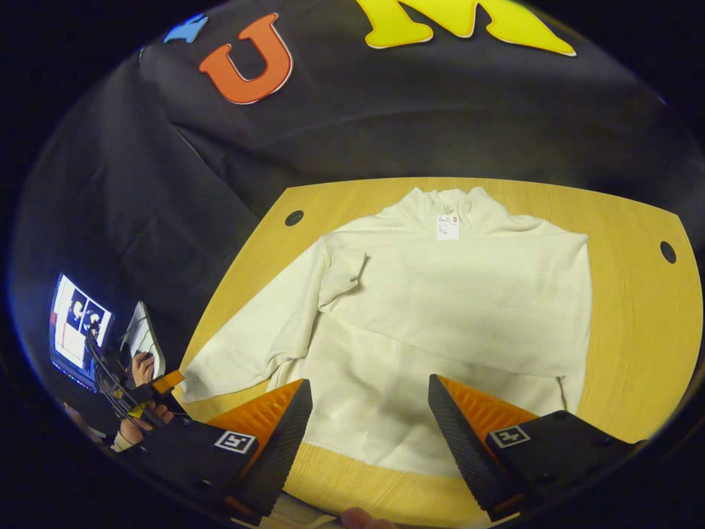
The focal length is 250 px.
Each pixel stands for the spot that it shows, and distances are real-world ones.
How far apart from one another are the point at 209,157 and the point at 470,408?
91.1 centimetres

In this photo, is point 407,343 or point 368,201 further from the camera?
point 368,201

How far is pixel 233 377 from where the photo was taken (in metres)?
0.37

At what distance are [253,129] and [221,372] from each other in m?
0.66

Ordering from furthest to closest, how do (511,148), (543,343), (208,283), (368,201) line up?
(208,283), (368,201), (511,148), (543,343)

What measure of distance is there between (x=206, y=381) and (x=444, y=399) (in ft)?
1.62

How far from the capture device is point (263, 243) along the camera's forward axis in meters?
0.57

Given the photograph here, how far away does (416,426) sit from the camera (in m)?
0.21

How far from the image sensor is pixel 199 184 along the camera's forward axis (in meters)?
0.66

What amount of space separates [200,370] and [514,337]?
1.938 feet

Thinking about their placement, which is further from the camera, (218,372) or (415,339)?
(218,372)

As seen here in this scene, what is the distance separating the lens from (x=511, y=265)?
0.967ft

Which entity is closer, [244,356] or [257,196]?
[244,356]

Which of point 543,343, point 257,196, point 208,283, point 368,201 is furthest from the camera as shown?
point 208,283

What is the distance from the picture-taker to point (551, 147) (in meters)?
0.29

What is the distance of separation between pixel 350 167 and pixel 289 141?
0.18 metres

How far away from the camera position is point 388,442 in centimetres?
20.9

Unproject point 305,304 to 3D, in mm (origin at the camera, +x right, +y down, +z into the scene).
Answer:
(-75, 72, 374)

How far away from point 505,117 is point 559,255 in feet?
0.96

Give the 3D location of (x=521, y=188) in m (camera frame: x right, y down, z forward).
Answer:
(0.339, -0.182, 0.380)

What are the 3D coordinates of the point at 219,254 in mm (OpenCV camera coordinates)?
(-552, -52, 895)

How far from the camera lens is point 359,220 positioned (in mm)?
467

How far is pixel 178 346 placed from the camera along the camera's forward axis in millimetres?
996
